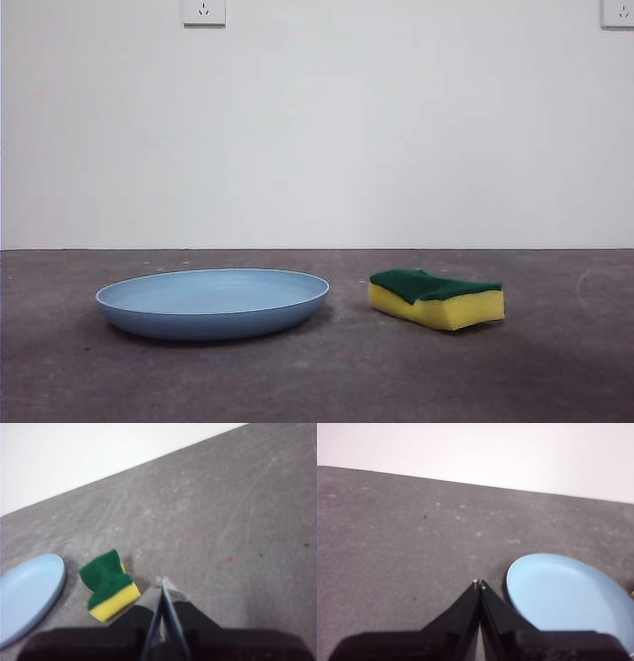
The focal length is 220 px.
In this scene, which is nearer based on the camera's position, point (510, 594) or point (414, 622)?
point (414, 622)

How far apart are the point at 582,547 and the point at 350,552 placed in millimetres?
472

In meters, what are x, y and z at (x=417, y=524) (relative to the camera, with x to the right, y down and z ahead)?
(-0.130, -0.037, 0.475)

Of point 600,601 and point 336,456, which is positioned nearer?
point 600,601

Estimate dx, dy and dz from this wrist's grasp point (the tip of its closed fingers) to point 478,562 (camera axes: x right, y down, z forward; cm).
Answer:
(-0.2, 0.9, 26.7)

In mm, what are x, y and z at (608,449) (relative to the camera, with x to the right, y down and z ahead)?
(438, -313, 766)

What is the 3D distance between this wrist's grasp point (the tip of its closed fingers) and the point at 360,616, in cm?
20.3

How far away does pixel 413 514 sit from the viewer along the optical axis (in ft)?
1.670

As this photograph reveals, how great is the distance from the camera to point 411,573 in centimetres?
34.5

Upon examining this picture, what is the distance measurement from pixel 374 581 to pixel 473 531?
0.235m

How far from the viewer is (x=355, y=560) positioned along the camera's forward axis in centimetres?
34.7

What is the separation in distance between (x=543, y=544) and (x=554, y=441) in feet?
1.371

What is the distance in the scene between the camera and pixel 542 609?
1.062 feet

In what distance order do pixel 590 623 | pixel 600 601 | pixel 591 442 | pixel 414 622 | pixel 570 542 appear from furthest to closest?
pixel 591 442 → pixel 570 542 → pixel 600 601 → pixel 590 623 → pixel 414 622

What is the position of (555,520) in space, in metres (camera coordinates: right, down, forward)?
(0.213, -0.063, 0.631)

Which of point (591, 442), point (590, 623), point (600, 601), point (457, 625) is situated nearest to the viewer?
point (457, 625)

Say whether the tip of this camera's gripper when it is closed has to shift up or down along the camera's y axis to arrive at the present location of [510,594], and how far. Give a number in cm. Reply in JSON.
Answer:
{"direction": "down", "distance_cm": 4.9}

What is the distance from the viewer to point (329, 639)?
23.7 cm

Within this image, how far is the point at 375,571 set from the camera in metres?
0.335

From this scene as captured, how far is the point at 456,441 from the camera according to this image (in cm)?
69.7

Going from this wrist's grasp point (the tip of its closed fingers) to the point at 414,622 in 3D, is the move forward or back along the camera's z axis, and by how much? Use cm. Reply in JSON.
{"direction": "forward", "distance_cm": 14.2}

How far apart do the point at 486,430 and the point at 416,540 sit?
0.454 metres

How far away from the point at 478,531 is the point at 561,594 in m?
0.221

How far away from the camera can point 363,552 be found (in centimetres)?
36.7

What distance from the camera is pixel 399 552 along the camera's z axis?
384mm

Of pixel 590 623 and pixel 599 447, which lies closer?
pixel 590 623
